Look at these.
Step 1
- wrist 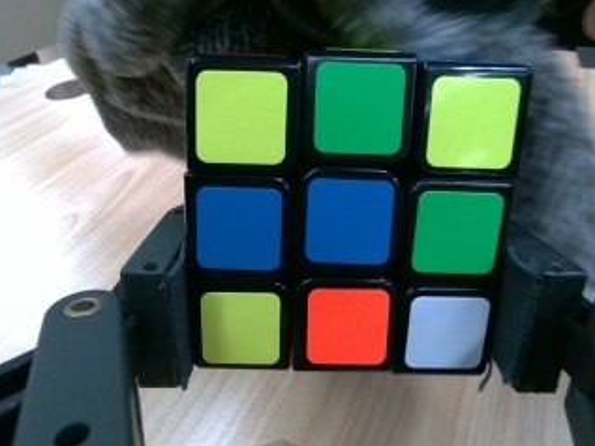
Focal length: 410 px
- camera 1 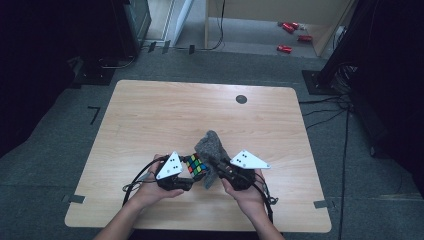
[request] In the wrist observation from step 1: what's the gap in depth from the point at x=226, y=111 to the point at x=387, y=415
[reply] Relative to the point at x=226, y=111, the point at x=387, y=415 is further back by 3.3 inches.
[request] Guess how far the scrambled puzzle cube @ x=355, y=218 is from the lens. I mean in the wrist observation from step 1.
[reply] The camera is separated from the scrambled puzzle cube @ x=355, y=218 by 3.0 inches.
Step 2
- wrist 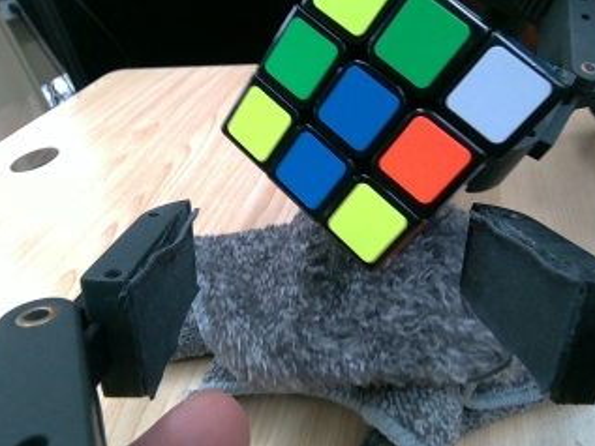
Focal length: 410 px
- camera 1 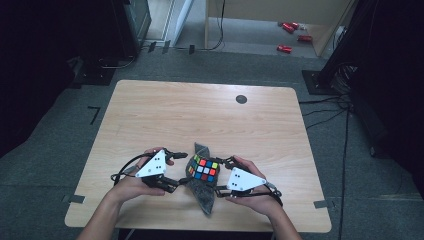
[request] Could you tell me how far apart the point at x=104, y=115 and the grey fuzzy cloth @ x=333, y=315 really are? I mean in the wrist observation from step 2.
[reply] The distance separating the point at x=104, y=115 and the grey fuzzy cloth @ x=333, y=315 is roughly 17.3 inches.
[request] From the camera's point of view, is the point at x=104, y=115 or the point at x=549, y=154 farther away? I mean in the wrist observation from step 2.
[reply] Comparing the point at x=549, y=154 with the point at x=104, y=115, the object at greater depth is the point at x=104, y=115.
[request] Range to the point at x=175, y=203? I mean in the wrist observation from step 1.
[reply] The estimated depth of the point at x=175, y=203 from the camera is 10.0 inches.
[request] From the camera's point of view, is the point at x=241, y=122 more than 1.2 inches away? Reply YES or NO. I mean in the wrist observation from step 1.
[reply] YES.
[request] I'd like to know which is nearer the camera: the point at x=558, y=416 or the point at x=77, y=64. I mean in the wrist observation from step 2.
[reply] The nearer to the camera, of the point at x=558, y=416 and the point at x=77, y=64, is the point at x=558, y=416.
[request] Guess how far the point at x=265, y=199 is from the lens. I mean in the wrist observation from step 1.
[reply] The depth of the point at x=265, y=199 is 2.9 inches.
